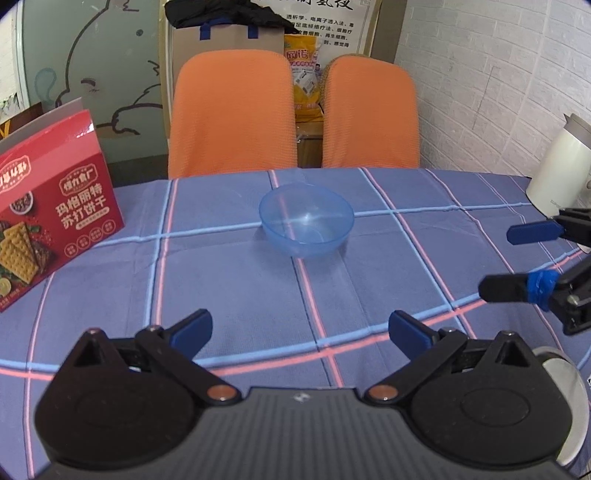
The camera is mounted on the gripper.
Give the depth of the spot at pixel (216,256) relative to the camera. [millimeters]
~284 millimeters

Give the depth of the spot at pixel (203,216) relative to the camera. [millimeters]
~325 millimeters

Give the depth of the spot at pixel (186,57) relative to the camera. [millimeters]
~763 millimeters

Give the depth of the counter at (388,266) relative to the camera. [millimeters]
~303 millimeters

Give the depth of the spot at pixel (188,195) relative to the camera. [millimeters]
~352 millimeters

